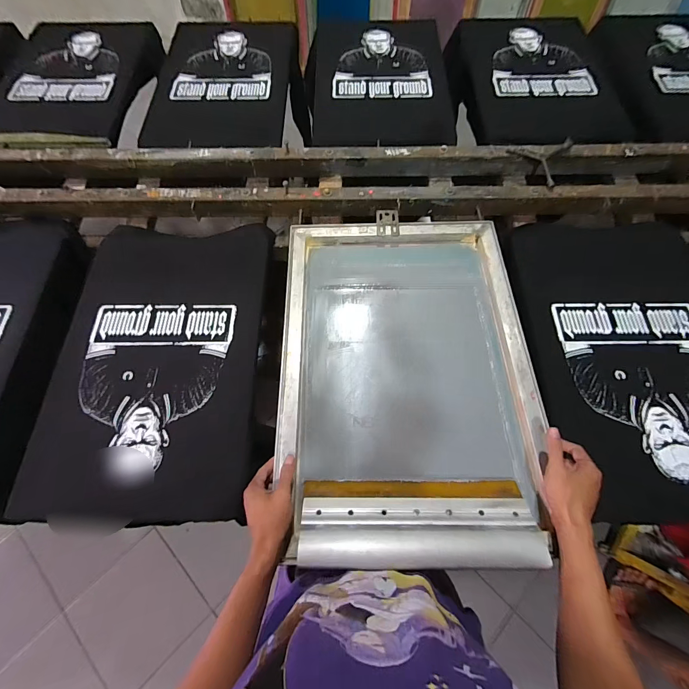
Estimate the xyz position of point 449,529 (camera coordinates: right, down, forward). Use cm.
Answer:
(15.7, 27.6, 50.2)

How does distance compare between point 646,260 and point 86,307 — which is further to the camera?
point 646,260

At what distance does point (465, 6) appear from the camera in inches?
78.08

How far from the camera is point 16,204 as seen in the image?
0.810m

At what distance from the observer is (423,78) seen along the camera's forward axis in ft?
3.337

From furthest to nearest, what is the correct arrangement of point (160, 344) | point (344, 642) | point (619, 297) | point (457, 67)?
1. point (457, 67)
2. point (619, 297)
3. point (160, 344)
4. point (344, 642)

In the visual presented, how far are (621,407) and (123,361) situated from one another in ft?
3.198

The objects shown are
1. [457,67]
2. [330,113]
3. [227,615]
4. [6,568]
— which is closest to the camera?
[227,615]

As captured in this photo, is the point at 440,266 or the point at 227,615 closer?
the point at 227,615

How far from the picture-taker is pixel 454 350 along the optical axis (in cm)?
67.3

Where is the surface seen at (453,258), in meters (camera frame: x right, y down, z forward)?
(0.249, -0.197, 0.771)

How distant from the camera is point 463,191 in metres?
0.788

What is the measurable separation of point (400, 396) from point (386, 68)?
1.041 m

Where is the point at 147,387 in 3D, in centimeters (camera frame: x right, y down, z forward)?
(-38.7, 8.5, 66.0)

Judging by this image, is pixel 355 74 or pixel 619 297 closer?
pixel 619 297

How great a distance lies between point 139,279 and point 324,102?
728 mm

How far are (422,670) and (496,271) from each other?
675mm

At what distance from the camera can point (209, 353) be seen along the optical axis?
68.9 centimetres

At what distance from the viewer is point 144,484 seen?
0.589m

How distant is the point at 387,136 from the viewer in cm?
96.6

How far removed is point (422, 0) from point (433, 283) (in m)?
2.242

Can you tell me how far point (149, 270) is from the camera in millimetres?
845

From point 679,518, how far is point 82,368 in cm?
185.4
